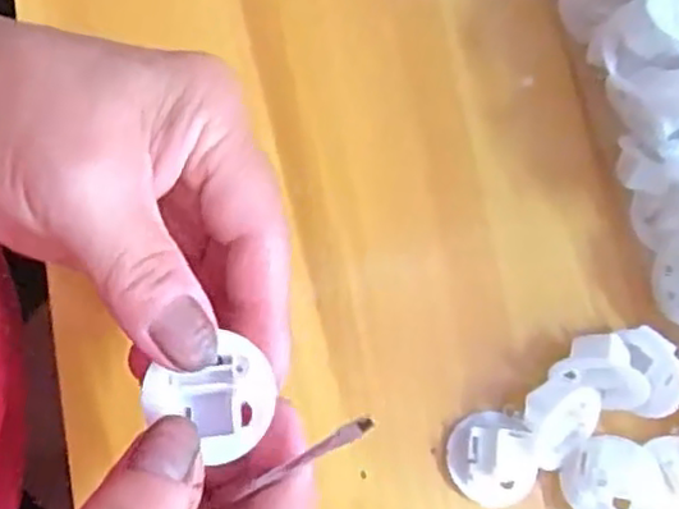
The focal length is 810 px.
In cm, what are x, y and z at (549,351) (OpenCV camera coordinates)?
(7.9, 3.7, 31.9)

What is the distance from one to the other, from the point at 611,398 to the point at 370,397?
8.8 cm

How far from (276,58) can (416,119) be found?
6.3 centimetres

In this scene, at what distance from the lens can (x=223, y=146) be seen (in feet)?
0.670

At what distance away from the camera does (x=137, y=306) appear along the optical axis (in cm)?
19.0

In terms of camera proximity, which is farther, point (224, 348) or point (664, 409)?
point (664, 409)

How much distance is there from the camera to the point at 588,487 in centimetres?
30.0

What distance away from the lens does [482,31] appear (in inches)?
14.00

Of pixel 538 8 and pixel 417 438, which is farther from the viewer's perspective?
pixel 538 8

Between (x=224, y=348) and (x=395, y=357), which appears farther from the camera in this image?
(x=395, y=357)

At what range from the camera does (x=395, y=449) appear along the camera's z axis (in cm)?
30.6

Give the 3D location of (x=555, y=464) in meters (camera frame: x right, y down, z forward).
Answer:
(0.077, 0.076, 0.303)

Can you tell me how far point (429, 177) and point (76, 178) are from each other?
182mm

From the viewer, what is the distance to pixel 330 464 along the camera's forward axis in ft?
0.993

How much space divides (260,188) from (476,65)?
178 millimetres

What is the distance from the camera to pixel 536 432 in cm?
29.8

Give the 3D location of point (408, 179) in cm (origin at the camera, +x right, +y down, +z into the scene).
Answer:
(2.8, -3.0, 33.3)

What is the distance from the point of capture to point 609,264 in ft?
1.092

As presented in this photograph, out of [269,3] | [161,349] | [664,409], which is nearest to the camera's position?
[161,349]

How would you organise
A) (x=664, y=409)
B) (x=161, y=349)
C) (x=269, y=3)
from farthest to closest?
(x=269, y=3), (x=664, y=409), (x=161, y=349)

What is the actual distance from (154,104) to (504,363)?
17.9 centimetres

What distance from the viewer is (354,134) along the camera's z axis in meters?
0.335
